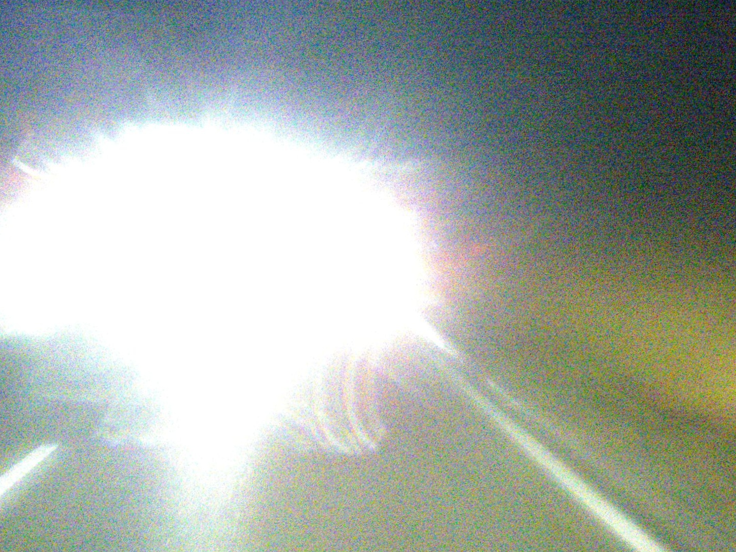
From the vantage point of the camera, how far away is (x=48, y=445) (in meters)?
12.0

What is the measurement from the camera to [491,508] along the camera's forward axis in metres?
9.98

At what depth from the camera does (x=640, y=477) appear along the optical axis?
10620mm

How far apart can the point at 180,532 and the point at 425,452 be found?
11.4ft

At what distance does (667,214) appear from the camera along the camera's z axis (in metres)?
31.8

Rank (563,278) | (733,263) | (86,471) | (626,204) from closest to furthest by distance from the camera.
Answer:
(86,471) → (733,263) → (563,278) → (626,204)

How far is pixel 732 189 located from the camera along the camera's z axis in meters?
28.3

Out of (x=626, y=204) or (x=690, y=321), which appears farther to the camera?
(x=626, y=204)

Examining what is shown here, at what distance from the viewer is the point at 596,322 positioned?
23670mm

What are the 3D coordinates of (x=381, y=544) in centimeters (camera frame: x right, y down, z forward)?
(7, 131, 864)

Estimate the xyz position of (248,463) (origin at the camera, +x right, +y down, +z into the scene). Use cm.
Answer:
(-80, 125, 1179)

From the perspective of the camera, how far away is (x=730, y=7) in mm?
30309

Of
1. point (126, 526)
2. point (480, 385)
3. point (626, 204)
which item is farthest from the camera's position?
point (626, 204)

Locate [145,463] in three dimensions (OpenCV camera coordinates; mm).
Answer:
(-1463, 1228, 11548)

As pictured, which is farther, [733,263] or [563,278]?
[563,278]

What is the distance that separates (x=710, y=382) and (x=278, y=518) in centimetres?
731

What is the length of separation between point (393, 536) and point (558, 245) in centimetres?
2940

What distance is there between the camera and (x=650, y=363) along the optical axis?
1763cm

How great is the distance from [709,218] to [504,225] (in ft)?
113

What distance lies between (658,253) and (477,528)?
17919 mm

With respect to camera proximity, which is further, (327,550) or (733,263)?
(733,263)

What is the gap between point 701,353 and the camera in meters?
16.7

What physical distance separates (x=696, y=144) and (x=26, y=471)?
69.6ft
